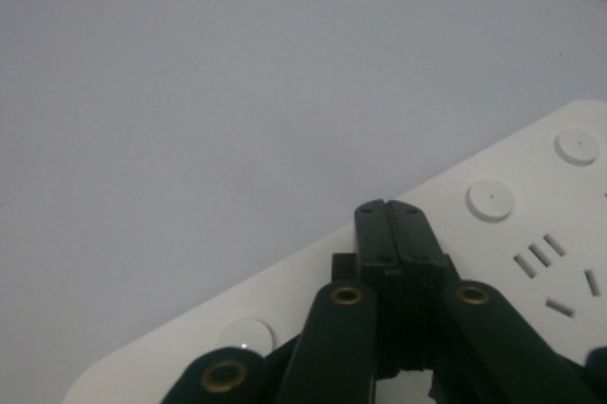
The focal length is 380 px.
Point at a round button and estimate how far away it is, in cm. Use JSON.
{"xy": [490, 201], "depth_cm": 11.4}
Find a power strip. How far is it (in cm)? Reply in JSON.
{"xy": [569, 215], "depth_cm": 11.7}
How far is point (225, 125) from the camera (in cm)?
16.7
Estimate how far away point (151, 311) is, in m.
0.127
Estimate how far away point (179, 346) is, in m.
0.092
